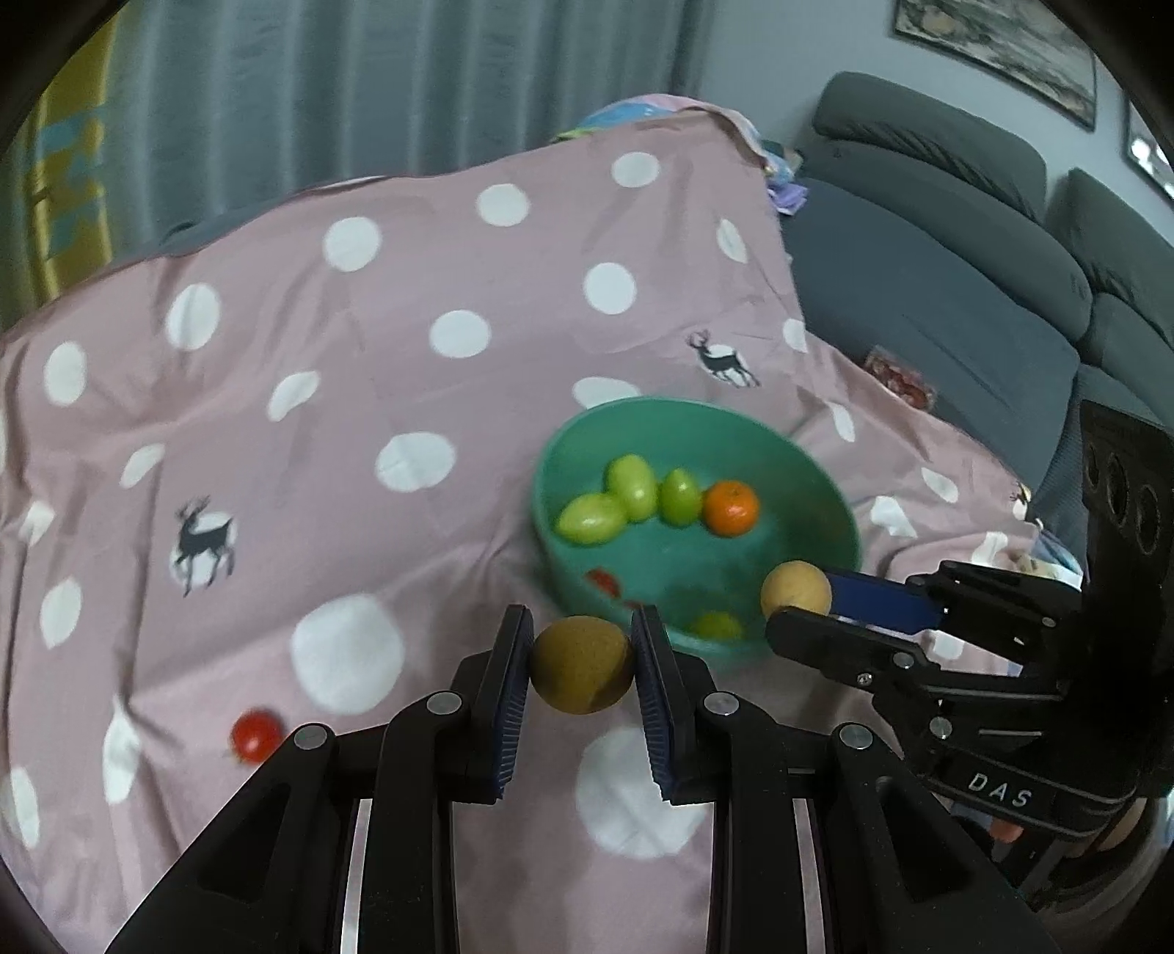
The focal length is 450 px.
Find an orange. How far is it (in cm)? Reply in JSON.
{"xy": [731, 505], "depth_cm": 31.7}
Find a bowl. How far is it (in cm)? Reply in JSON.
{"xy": [690, 571], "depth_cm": 31.2}
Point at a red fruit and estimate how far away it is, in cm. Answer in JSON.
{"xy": [258, 733], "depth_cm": 17.1}
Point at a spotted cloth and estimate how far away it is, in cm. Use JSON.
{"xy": [360, 372], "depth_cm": 41.5}
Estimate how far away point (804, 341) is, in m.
0.601
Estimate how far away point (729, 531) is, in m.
0.323
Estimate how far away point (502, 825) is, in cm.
18.2
